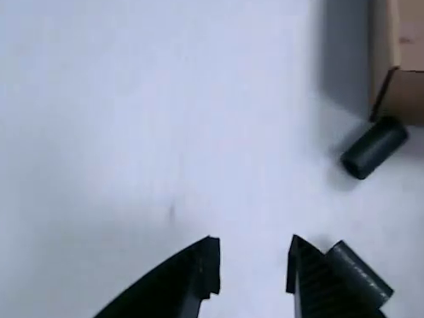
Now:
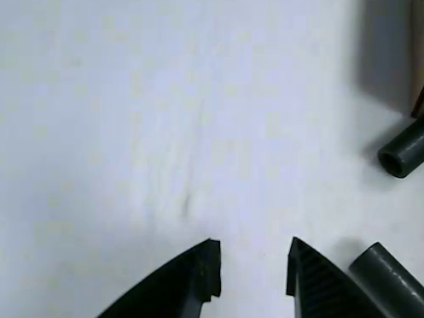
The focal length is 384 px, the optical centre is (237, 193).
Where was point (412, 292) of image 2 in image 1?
[371, 283]
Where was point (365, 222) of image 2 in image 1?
[330, 221]
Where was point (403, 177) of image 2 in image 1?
[363, 178]
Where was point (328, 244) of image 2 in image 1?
hidden
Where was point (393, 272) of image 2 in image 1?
[354, 266]
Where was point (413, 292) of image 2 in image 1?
[371, 283]
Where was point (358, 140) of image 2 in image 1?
[323, 144]
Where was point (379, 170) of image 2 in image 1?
[342, 172]
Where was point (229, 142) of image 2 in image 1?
[205, 149]
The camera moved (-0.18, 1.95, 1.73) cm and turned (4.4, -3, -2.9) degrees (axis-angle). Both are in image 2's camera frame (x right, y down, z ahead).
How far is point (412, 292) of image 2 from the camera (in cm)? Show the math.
In image 1: (371, 283)
Lens distortion: small
Corrected for the turn = (371, 283) rotated by (-4.4, 3, 2.9) degrees = (392, 324)
Parallax in y = 324 - 292 = 32 px
Pixels from centre = 324 - 193 = 131 px
Depth = (focal length * move down - pixels from centre * move ahead) / parallax = (384 * 1.95 - 131 * 1.73) / 32 = (748.8 - 226.63) / 32 = 522.17 / 32 = 16.3 cm
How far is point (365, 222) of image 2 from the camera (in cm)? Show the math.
In image 1: (330, 221)
Lens distortion: small
Corrected for the turn = (330, 221) rotated by (-4.4, 3, 2.9) degrees = (350, 257)
Parallax in y = 257 - 222 = 35 px
Pixels from centre = 257 - 193 = 64 px
Depth = (focal length * move down - pixels from centre * move ahead) / parallax = (384 * 1.95 - 64 * 1.73) / 35 = (748.8 - 110.72) / 35 = 638.08 / 35 = 18.2 cm
